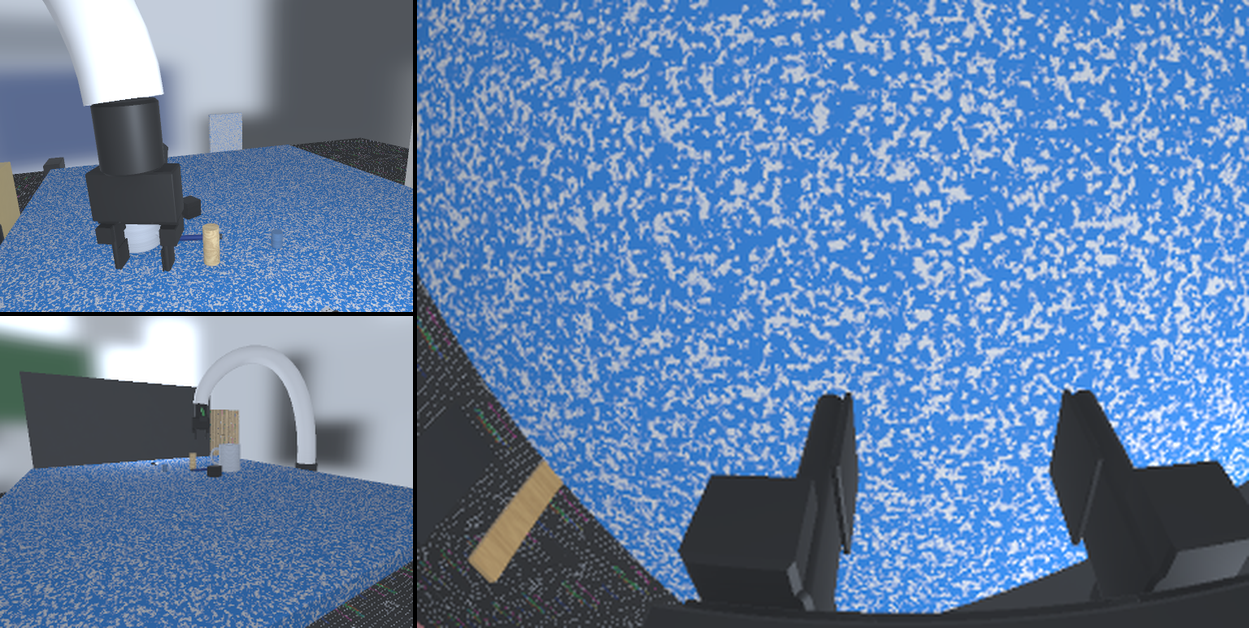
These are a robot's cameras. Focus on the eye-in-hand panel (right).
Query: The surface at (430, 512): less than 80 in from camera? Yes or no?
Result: Yes.
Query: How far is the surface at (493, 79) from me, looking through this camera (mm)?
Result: About 199 mm.
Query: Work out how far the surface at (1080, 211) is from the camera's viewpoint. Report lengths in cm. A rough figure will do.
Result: About 19 cm.
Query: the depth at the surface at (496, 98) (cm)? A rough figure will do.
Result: About 20 cm.
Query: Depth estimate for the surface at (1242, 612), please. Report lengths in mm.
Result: About 40 mm.
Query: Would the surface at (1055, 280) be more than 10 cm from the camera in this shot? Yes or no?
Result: Yes.
